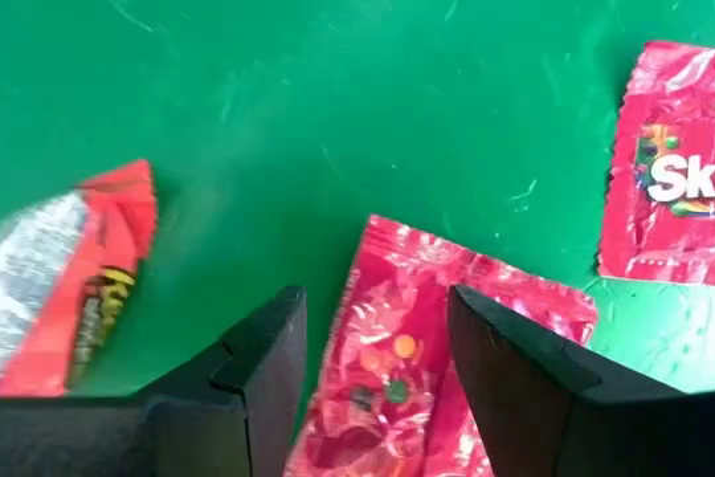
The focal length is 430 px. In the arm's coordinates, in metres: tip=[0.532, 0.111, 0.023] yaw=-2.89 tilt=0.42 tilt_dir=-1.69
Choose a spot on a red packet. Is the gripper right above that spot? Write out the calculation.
Red packet: at (686, 223)
Where the gripper would land: (385, 307)
Gap right in the image ≈ 0.102 m
Gap up in the image ≈ 0.023 m
Image right, in the arm's axes = (cos(yaw), sin(yaw)) = (cos(-2.89), sin(-2.89)) = (-0.969, -0.249)
Image up, in the arm's axes = (-sin(yaw), cos(yaw)) = (0.249, -0.969)
Move = gap right · image right + gap up · image up = 0.102 · (-0.969, -0.249) + 0.023 · (0.249, -0.969) = (-0.093, -0.048) m
Goal = tip + move = (0.532, 0.111) + (-0.093, -0.048) = (0.439, 0.063) m
Distance to move = √((-0.093)² + (-0.048)²) = 0.105 m
Lined up (within 0.02 m)? 0.105 ≥ 0.02, so no
